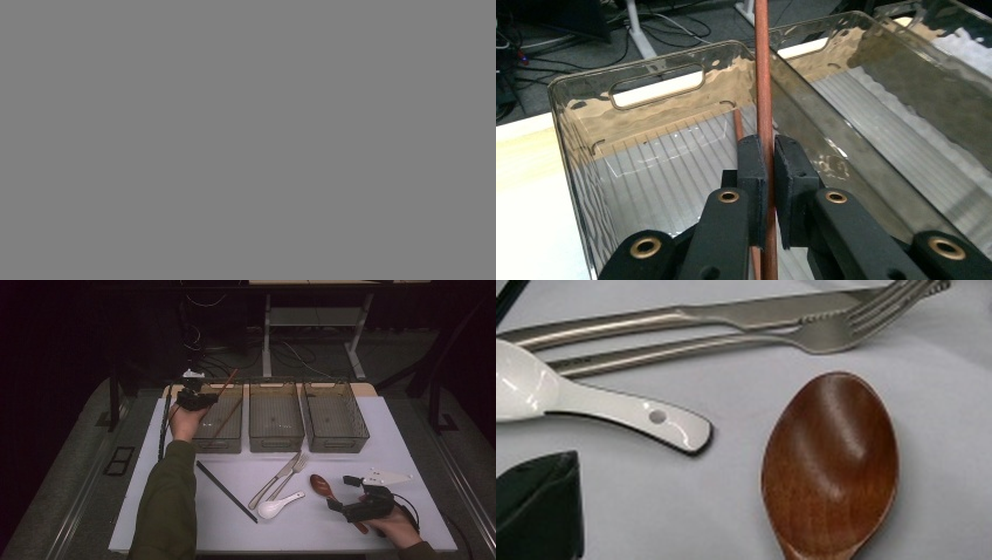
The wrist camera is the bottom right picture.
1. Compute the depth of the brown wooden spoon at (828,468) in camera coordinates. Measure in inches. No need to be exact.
6 in.
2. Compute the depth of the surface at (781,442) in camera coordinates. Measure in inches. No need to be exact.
6 in.
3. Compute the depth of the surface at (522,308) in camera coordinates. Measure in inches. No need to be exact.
11 in.
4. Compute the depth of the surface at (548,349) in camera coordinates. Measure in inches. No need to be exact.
9 in.
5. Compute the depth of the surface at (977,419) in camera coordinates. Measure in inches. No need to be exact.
6 in.
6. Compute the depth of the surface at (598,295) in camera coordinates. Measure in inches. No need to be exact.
10 in.
